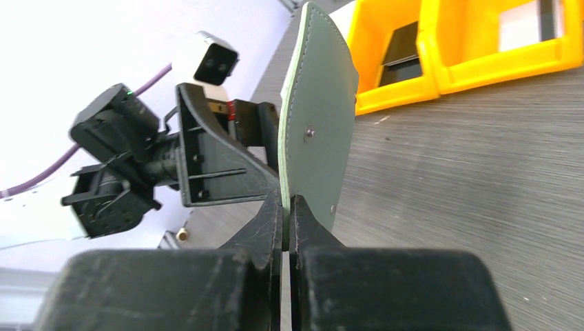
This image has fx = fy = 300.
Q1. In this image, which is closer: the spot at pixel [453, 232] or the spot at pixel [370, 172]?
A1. the spot at pixel [453, 232]

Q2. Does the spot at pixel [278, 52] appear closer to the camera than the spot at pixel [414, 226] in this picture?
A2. no

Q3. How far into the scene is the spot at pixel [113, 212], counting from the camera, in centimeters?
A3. approx. 31.4 cm

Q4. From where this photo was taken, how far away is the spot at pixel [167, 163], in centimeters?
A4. approx. 29.7 cm

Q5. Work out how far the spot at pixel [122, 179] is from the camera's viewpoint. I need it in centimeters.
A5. approx. 30.3 cm

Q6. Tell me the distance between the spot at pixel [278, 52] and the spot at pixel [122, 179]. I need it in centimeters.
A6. approx. 56.8 cm

